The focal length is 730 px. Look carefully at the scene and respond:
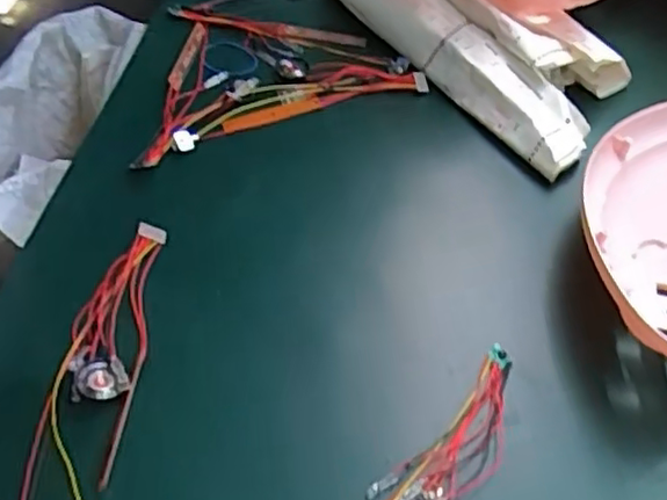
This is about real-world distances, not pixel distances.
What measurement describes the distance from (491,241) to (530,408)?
0.126 m

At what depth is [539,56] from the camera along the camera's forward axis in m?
0.575

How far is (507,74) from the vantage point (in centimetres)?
59.2

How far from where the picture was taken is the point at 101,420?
1.477 ft

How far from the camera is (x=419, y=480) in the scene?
42.4cm

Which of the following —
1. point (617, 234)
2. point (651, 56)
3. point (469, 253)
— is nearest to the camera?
point (617, 234)

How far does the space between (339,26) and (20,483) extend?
435mm

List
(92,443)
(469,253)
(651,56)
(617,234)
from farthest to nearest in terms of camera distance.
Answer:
(651,56) → (469,253) → (617,234) → (92,443)

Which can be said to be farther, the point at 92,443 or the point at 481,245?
the point at 481,245

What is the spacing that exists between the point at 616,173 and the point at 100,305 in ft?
1.216

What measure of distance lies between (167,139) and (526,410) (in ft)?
1.094

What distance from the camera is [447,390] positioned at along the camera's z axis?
0.505 meters

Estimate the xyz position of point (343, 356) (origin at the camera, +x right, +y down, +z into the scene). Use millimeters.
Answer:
(9, 71, 507)

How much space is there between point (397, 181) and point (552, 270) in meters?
0.138

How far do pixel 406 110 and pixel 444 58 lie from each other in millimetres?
60

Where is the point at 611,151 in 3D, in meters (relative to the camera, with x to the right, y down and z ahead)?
(0.215, -0.076, 0.536)

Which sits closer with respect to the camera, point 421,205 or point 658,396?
point 658,396

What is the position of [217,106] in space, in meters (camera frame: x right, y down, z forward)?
(-0.090, -0.115, 0.596)

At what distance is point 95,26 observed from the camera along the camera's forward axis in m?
0.771

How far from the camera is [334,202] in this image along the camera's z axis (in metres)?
0.543

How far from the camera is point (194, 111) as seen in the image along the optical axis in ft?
1.937

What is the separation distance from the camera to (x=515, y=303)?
0.531 m
